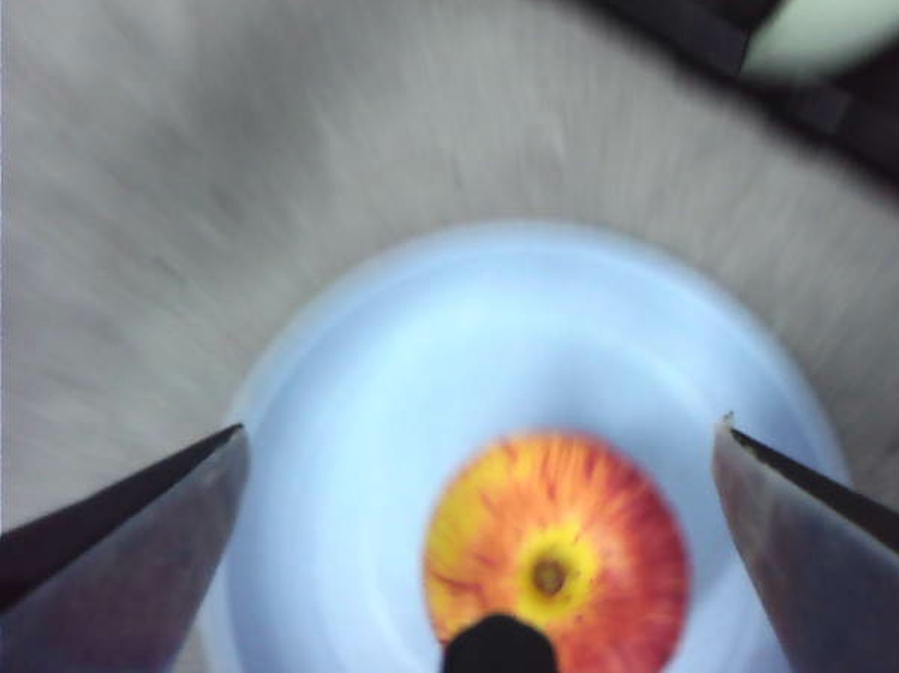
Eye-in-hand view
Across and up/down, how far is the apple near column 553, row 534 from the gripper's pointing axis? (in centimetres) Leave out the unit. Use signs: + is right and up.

(1.6, -4.3)

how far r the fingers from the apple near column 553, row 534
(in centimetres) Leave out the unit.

5.2

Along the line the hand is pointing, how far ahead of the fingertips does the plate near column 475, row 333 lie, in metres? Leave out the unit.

0.114

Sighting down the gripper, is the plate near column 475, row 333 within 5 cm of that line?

yes

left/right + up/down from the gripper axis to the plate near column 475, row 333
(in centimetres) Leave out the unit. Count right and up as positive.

(-0.5, -2.5)

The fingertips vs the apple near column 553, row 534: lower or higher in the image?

higher

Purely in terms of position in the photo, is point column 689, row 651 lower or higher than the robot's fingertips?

lower

